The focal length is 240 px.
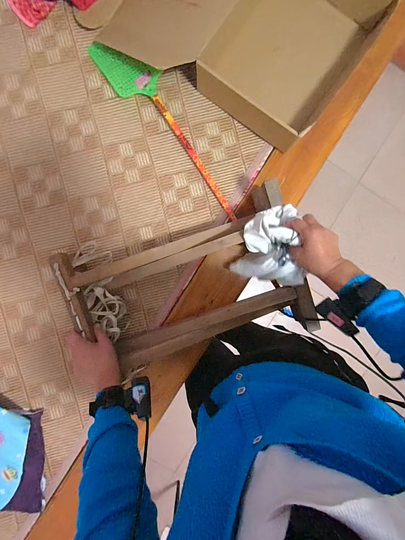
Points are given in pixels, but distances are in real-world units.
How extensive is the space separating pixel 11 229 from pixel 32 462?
0.563 meters

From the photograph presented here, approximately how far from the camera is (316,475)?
18.7cm

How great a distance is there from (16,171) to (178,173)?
1.266 feet

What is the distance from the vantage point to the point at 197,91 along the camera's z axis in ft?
1.905

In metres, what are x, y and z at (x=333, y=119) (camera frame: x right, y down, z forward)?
(0.308, -0.354, 0.571)

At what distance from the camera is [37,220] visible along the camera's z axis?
58.5 centimetres

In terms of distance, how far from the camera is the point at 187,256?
1.760ft

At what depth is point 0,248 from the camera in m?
0.584

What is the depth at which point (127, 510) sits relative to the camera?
0.988 feet

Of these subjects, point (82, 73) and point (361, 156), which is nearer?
point (82, 73)

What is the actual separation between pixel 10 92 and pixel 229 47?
1.658ft

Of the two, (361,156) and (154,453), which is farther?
(361,156)

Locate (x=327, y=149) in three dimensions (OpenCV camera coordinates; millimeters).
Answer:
(306, -296, 596)

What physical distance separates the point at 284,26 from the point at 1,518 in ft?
4.392

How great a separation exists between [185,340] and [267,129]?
1.746ft

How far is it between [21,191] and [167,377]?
0.572 metres

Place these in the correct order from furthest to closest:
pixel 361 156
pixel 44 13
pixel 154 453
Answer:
pixel 361 156, pixel 154 453, pixel 44 13

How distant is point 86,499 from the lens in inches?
12.04

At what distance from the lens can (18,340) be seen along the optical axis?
1.944 feet

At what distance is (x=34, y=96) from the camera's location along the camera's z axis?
56.4 cm

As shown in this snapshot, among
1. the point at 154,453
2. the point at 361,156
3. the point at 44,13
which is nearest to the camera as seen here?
the point at 44,13

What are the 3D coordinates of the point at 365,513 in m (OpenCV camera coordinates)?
(0.092, 0.137, 0.137)
